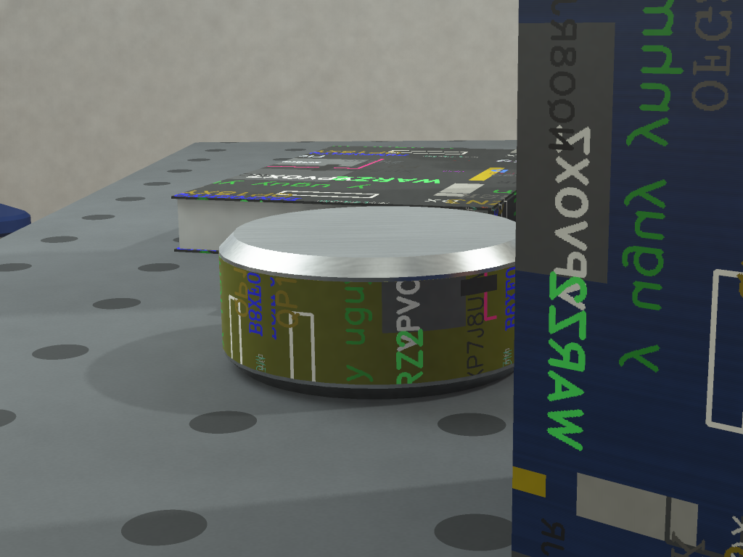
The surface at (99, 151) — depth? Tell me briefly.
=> 4068 millimetres.
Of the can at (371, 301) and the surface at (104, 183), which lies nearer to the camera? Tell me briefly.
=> That would be the can at (371, 301).
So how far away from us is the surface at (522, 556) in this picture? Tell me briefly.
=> The camera is 189 millimetres from the surface at (522, 556).
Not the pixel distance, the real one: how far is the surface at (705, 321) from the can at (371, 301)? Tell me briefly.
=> Roughly 122 millimetres.
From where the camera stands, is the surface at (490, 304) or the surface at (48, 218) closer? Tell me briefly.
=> The closer one is the surface at (490, 304).
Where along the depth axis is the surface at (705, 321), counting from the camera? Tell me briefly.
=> Approximately 161 millimetres.
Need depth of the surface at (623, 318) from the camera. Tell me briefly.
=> I'd estimate 169 millimetres.
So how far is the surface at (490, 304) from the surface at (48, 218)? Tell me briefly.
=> Approximately 324 millimetres.
